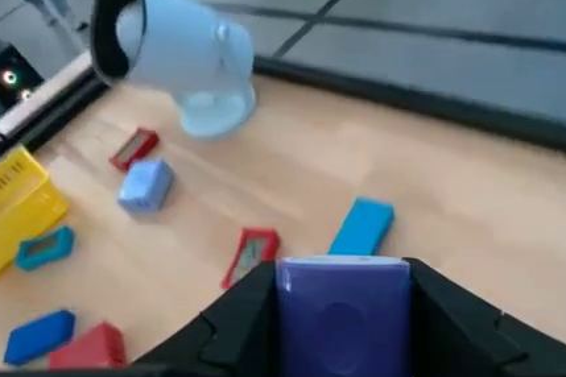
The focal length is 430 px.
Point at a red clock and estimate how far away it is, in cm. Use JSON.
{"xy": [140, 144], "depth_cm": 54.7}
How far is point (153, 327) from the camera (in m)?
0.386
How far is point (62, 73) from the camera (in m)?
0.793
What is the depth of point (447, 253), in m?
0.340
